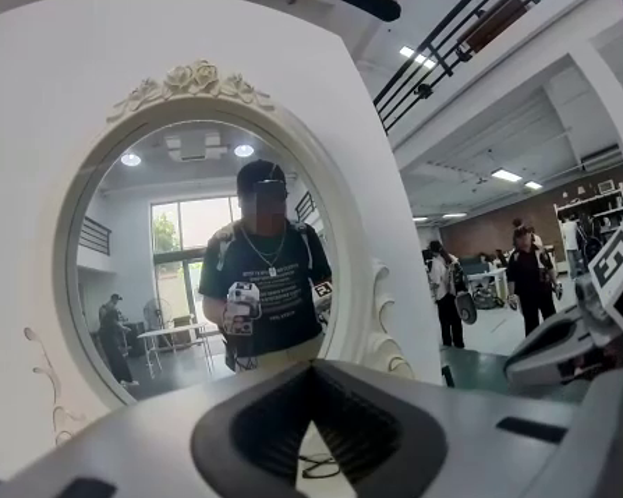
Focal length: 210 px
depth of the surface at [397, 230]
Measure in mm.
Looks like 459 millimeters.
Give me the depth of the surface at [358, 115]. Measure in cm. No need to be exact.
It's roughly 50 centimeters from the lens.
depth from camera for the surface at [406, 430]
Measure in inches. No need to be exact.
Depth: 2 inches.
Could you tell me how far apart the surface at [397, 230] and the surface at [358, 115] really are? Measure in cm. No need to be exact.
Best guess: 32 centimeters.
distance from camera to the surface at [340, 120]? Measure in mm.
About 460 millimeters from the camera.
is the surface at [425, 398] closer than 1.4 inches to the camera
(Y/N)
N
